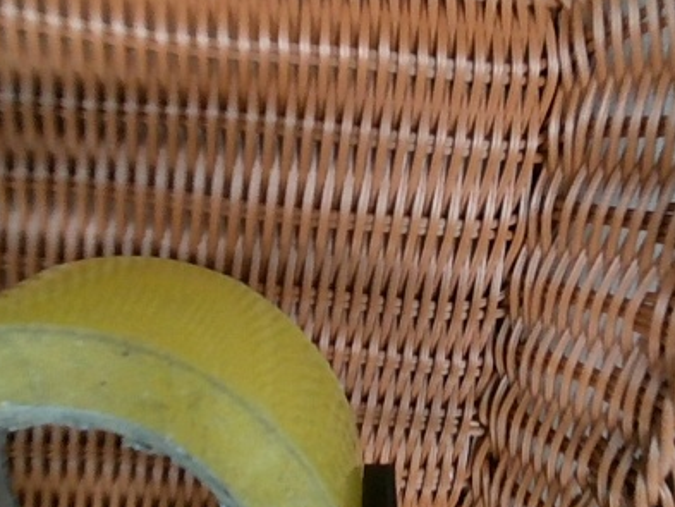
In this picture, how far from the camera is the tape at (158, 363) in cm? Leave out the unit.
11.6
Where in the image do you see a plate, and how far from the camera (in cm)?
Plate not visible
